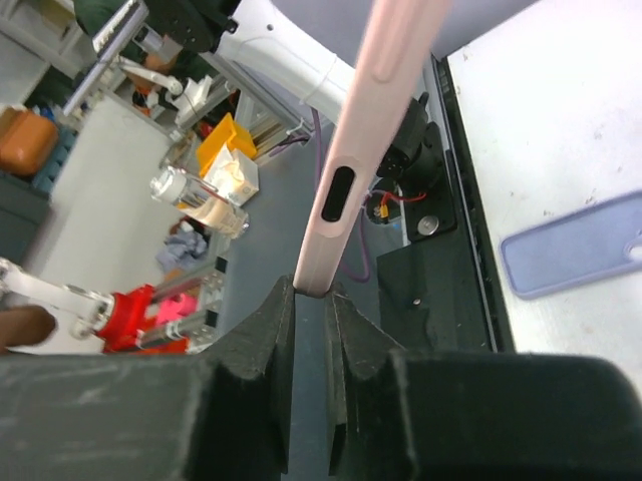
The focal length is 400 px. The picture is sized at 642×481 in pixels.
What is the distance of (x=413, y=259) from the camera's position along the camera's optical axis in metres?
0.53

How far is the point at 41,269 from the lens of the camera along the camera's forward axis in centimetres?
212.4

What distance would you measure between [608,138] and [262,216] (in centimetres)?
60.3

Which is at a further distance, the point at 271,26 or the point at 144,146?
the point at 144,146

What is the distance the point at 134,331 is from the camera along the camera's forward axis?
3.071 ft

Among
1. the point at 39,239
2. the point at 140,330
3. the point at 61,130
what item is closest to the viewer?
the point at 140,330

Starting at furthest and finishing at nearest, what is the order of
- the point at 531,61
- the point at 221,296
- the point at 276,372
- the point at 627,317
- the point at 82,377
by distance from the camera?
the point at 221,296 → the point at 531,61 → the point at 627,317 → the point at 276,372 → the point at 82,377

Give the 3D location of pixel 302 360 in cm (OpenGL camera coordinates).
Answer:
(-2.4, -17.9, -58.4)

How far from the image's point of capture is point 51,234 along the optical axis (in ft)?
7.22

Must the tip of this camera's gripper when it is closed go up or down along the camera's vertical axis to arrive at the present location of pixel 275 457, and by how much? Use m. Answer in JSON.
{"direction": "down", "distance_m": 0.024}

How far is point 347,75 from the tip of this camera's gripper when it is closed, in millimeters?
353

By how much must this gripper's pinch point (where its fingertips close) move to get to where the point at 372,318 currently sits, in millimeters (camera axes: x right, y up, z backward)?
(76, -88, -386)

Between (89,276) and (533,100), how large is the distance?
2.43 meters

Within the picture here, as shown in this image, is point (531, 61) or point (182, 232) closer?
point (531, 61)

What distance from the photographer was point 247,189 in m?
0.87

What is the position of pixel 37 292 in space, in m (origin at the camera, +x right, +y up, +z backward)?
(-0.629, -0.119, -0.873)

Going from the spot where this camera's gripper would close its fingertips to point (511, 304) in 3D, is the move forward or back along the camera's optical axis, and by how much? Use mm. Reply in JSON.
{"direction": "forward", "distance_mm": 270}

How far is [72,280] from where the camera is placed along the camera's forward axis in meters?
2.22

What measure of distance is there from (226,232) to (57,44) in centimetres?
238.3

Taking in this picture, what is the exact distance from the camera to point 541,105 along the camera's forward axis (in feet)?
1.66

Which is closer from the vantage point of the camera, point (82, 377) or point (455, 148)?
point (82, 377)

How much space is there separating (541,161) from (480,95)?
0.17 m

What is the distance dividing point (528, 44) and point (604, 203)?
0.971 ft

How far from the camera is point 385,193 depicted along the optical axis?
1.888ft

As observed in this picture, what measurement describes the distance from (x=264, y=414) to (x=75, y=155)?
9.365ft

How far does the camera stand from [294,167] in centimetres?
83.7

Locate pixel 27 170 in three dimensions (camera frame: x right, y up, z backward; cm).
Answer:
(-163.5, 38.4, -219.0)
